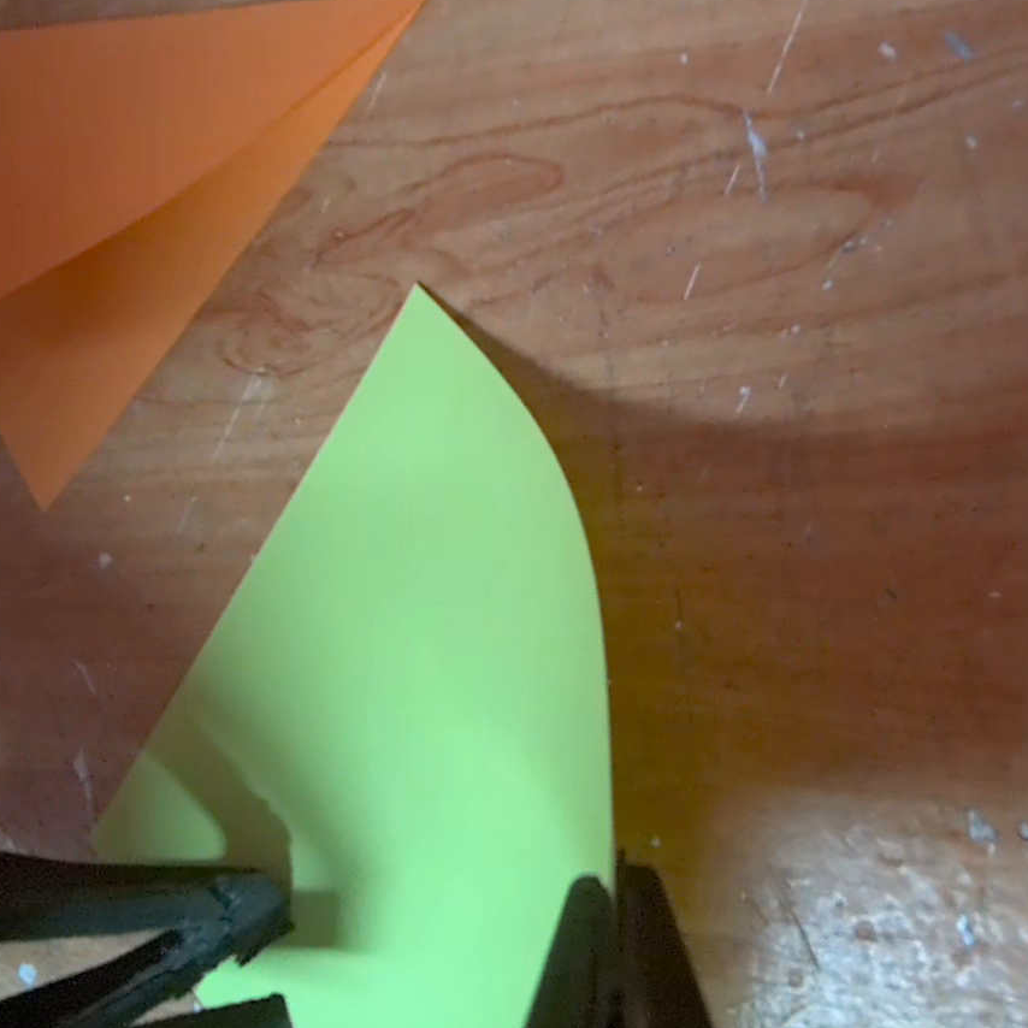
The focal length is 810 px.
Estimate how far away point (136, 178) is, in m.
0.178
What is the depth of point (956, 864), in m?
0.119
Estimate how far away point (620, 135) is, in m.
0.136
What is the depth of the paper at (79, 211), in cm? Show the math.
Physical size ≈ 8.9 cm
Edge pixels: (61, 26), (102, 436)
Size in pixels = √((102 − 61)² + (436 − 26)²) = 412 px
Distance from the camera = focal length × physical size ÷ size in pixels = 810 × 8.9 ÷ 412 = 17.5 cm
